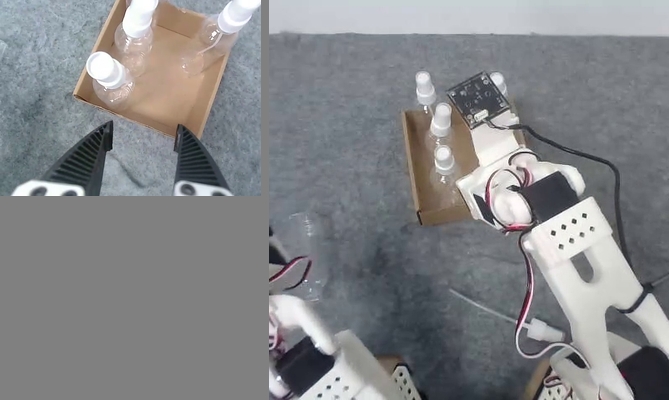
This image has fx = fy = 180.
**Question:** Depth of the spot at pixel (246,58) from the viewer? In centimeters, please. Roughly is fine. Don't use digits.
**Answer:** Thirty centimetres

**Question:** Along the viewing direction, how far away is the spot at pixel (123,139)? In centimeters, please. Roughly is fine. Don't use digits.
**Answer:** Twenty-seven centimetres

**Question:** Tell me the distance from the viewpoint to the spot at pixel (226,148). In centimeters, please. Roughly is fine. Don't use digits.
**Answer:** Twenty-seven centimetres

**Question:** Estimate how far from the lens the spot at pixel (54,66) is. In centimeters, please. Roughly is fine. Don't use digits.
**Answer:** Twenty-nine centimetres

**Question:** What's the 3D distance the spot at pixel (71,110) to the spot at pixel (226,148)? In centimeters, please. Roughly is fine. Don't use digits.
**Answer:** Twenty-four centimetres

**Question:** How far back from the lens is the spot at pixel (16,56)? In centimeters, please. Roughly is fine. Don't use digits.
**Answer:** Thirty centimetres

